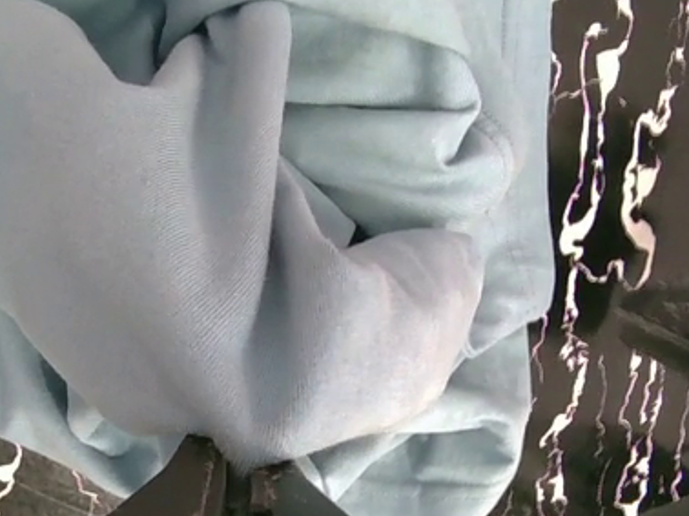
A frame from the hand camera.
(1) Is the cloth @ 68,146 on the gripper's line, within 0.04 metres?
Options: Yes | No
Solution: No
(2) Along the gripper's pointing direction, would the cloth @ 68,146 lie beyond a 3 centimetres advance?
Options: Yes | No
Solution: Yes
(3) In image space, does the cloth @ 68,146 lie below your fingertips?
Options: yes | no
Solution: no
